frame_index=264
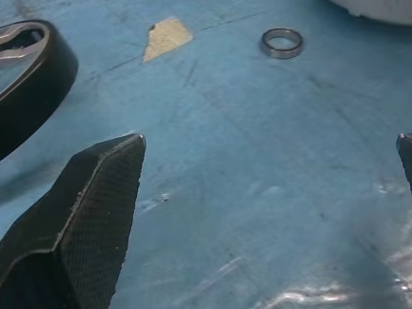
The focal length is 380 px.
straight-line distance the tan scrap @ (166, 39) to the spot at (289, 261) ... 0.124 meters.
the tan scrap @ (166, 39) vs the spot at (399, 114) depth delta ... 0.044 meters.
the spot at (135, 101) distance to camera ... 0.160 meters.
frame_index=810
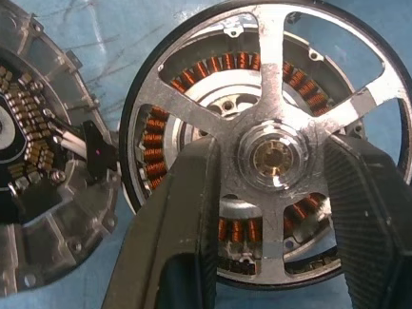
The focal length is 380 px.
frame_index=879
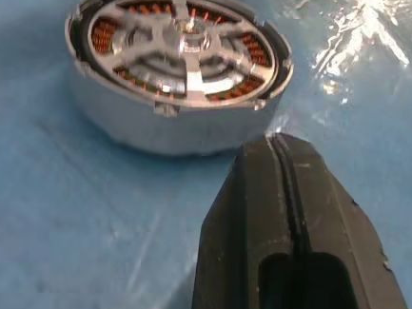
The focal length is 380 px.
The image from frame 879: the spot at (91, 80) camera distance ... 0.133 meters.
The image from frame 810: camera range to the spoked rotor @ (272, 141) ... 0.102 meters.
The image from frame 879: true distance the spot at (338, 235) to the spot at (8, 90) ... 0.151 meters.
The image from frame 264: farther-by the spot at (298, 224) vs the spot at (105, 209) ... 0.041 meters.
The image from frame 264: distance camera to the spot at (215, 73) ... 0.166 meters.
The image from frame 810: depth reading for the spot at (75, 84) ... 0.137 meters.
